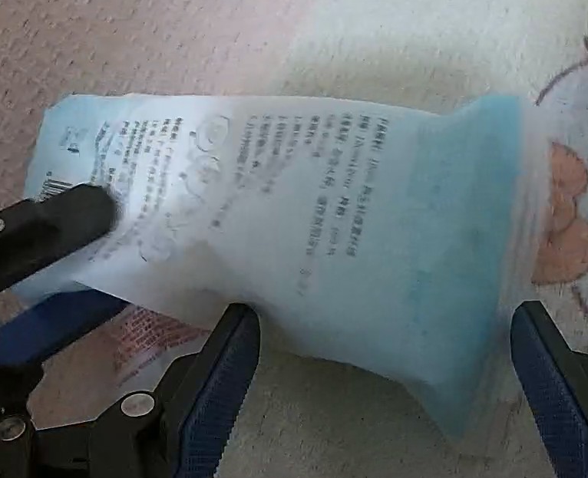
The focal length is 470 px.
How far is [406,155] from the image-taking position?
0.378 ft

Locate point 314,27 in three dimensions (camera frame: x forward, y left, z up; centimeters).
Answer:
(19.8, -0.7, 9.5)

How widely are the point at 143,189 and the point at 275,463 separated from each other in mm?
113

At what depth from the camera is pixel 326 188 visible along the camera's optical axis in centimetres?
11.8

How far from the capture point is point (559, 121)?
0.14m

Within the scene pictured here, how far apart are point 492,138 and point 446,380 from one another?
0.07 metres

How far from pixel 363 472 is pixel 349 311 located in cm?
7.4

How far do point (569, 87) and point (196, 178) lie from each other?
0.13 m

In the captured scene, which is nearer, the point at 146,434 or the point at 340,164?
the point at 146,434

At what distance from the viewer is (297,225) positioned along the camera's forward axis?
0.395 feet

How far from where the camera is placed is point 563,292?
0.13 metres

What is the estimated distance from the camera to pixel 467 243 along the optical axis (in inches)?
4.39

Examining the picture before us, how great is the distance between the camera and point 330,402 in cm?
16.8

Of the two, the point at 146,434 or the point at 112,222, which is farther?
the point at 112,222

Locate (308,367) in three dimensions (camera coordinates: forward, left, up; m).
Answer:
(0.176, -0.005, -0.049)

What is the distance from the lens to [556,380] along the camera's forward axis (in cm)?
7.6

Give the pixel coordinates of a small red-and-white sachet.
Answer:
[149,334]
